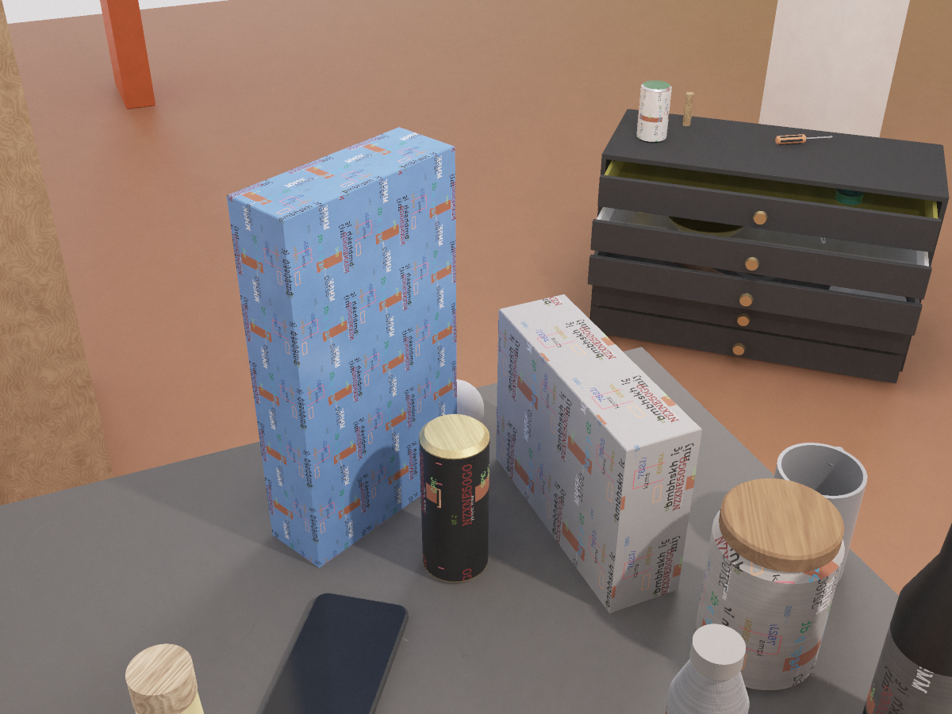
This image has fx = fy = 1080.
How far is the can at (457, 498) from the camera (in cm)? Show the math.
True size ≈ 5.1 cm
Edge pixels: (421, 498), (488, 498)
Size in pixels = 488 - 421 = 67 px
Distance = focal length * true size / size in pixels = 1080 * 5.1 / 67 = 82.2 cm
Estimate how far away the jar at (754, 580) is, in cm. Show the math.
True size ≈ 8.5 cm
Edge pixels: (705, 568), (831, 599)
Size in pixels = sqrt((831 - 705)^2 + (599 - 568)^2) = 130 px
Distance = focal length * true size / size in pixels = 1080 * 8.5 / 130 = 70.6 cm
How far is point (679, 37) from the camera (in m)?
4.39
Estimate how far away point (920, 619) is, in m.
0.64
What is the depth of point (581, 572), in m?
0.86
